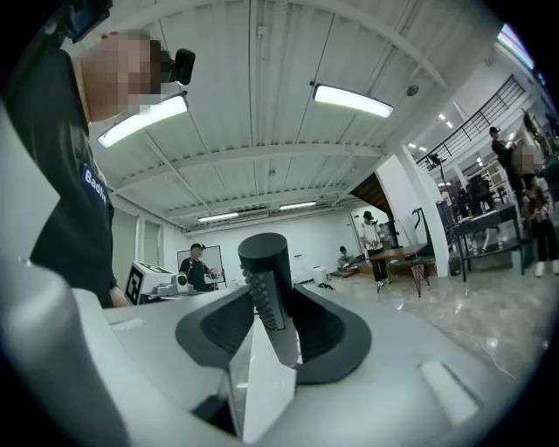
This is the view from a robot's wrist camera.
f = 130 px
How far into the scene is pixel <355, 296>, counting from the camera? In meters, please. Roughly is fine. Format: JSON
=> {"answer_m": 2.3}
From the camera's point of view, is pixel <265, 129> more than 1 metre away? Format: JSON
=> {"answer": true}
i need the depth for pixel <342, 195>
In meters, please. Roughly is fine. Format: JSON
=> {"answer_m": 4.3}
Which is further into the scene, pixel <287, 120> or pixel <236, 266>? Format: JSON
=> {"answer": "pixel <236, 266>"}
